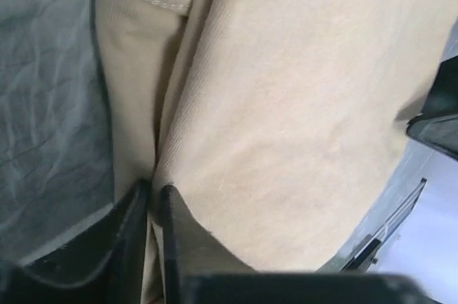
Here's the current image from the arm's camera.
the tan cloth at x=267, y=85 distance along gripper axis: 3.4 centimetres
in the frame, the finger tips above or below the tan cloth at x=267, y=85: Below
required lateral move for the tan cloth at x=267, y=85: Right
